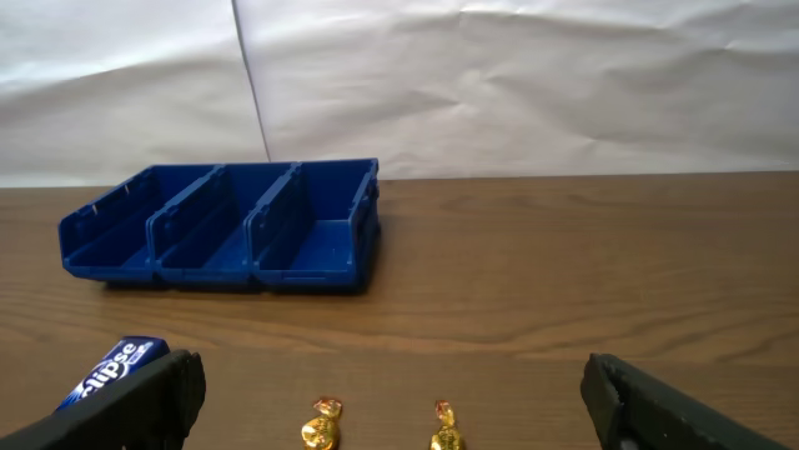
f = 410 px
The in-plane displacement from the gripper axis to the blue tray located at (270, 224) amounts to 130 millimeters left and 112 millimeters down.
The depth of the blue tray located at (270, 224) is 401 millimeters.
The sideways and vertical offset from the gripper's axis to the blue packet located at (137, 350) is 205 millimeters left and 159 millimeters down.
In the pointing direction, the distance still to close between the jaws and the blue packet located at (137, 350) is 156 millimeters.
